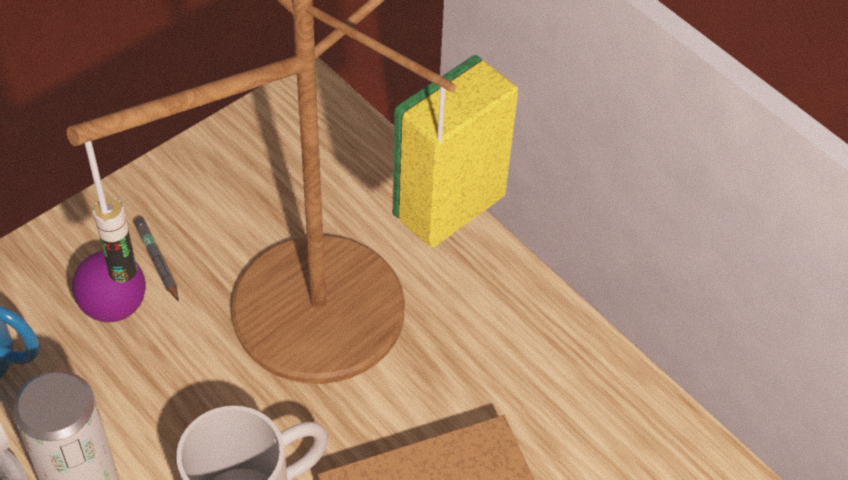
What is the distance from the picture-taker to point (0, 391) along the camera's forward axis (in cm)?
111.8

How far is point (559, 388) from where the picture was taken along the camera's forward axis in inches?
44.61

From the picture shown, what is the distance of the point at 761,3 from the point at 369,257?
151.1 cm

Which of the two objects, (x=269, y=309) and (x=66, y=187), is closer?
(x=269, y=309)

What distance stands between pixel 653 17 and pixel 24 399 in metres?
0.59

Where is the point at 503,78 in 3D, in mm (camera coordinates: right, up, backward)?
(49, 99, -895)

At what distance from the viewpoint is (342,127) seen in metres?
1.29

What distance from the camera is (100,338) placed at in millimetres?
1149

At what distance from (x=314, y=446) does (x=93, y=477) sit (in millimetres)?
156

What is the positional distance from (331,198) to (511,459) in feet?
1.01

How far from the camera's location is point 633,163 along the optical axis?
133.8cm

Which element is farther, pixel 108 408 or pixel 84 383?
pixel 108 408

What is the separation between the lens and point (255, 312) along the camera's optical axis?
1.15m

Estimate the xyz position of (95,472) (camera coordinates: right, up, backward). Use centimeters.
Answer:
(-22.6, -16.0, -100.3)

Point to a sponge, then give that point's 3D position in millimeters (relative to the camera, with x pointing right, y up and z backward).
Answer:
(462, 155), at (24, 52, -894)

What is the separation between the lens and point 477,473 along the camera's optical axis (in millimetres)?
1038

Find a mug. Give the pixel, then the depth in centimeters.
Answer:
[244,447], 105.3 centimeters

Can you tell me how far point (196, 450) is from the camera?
3.365ft

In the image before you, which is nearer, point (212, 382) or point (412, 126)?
point (412, 126)
